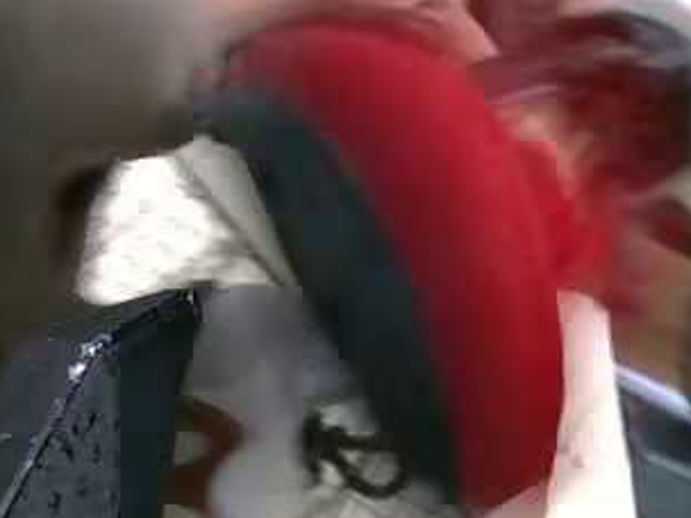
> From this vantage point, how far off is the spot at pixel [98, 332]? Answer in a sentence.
From the viewpoint of this photo, the spot at pixel [98, 332] is 8.1 centimeters away.
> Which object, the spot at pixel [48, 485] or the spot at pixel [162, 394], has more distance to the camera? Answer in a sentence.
Between the spot at pixel [48, 485] and the spot at pixel [162, 394], the object deeper in the scene is the spot at pixel [162, 394].
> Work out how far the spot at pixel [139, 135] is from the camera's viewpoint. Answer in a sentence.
In this image, the depth of the spot at pixel [139, 135] is roughly 16.1 centimeters.
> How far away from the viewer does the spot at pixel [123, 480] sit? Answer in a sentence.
The photo places the spot at pixel [123, 480] at a depth of 8.1 centimeters.
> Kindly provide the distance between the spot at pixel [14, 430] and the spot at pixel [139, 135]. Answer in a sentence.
distance from the spot at pixel [14, 430] to the spot at pixel [139, 135] is roughly 9.9 centimeters
